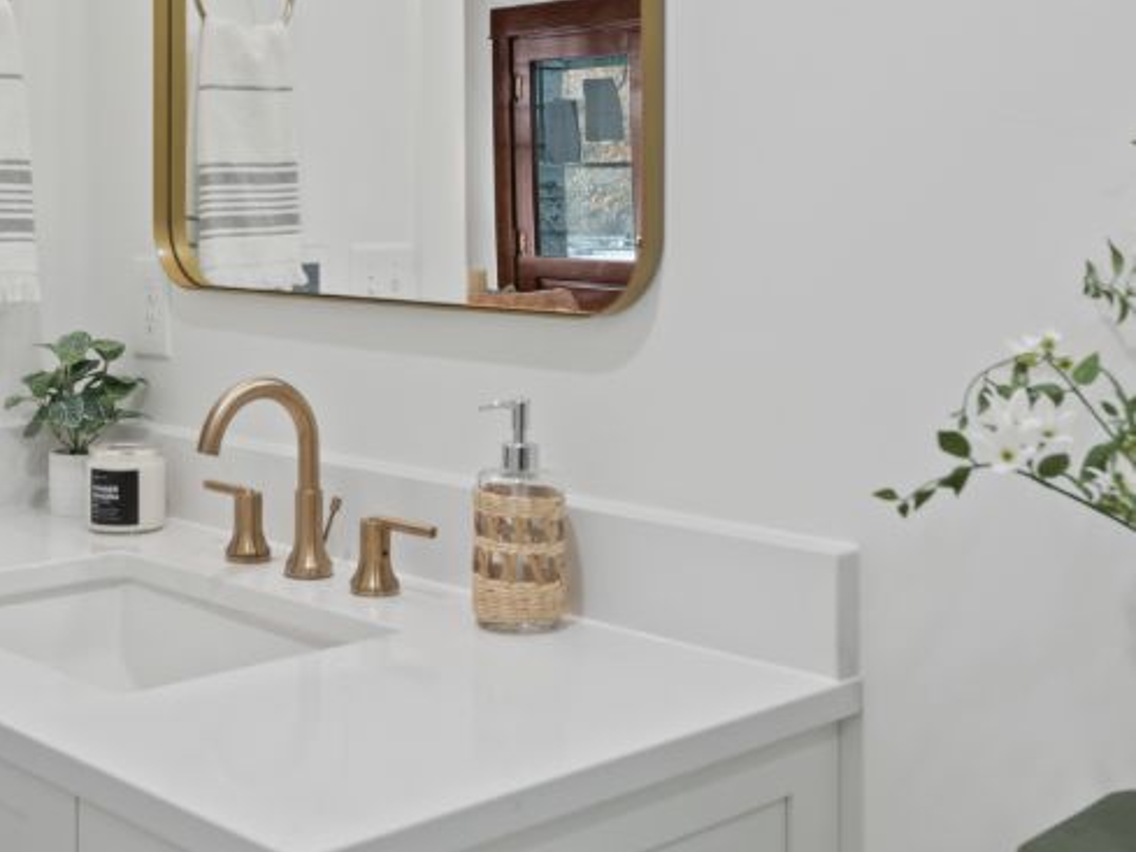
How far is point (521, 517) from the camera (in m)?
1.493
